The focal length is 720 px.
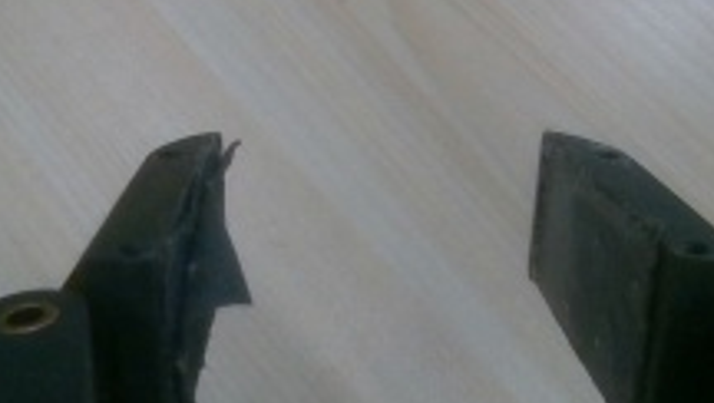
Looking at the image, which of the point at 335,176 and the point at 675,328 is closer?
the point at 675,328

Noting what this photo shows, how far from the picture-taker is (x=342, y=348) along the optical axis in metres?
0.18

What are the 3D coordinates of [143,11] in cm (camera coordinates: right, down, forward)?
(-6.1, -5.4, 19.8)

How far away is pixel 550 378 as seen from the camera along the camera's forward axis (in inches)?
7.29

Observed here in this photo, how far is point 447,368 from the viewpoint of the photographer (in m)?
0.18

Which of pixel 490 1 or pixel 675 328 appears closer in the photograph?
pixel 675 328

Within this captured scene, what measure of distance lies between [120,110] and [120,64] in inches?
0.57

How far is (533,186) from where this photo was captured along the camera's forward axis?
0.20 meters

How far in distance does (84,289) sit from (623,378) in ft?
0.19

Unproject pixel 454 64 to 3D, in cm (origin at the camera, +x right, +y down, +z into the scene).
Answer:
(2.9, -4.1, 21.5)

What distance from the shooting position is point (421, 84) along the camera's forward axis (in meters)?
0.21

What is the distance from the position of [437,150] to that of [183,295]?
0.438 feet

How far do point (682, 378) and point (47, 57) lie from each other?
0.555 ft

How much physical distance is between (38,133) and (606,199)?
145 mm

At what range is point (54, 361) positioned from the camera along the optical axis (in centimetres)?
6.1

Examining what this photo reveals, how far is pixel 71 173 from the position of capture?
176 mm

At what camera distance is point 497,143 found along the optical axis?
0.21 metres

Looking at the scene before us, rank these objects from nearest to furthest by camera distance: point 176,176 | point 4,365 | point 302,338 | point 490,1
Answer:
point 4,365 < point 176,176 < point 302,338 < point 490,1

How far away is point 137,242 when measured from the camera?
0.241 feet

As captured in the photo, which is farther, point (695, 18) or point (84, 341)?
point (695, 18)

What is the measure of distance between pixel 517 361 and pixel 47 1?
158mm

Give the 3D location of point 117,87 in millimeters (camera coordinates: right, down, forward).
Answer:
(-65, -31, 188)

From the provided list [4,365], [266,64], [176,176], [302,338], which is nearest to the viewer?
[4,365]
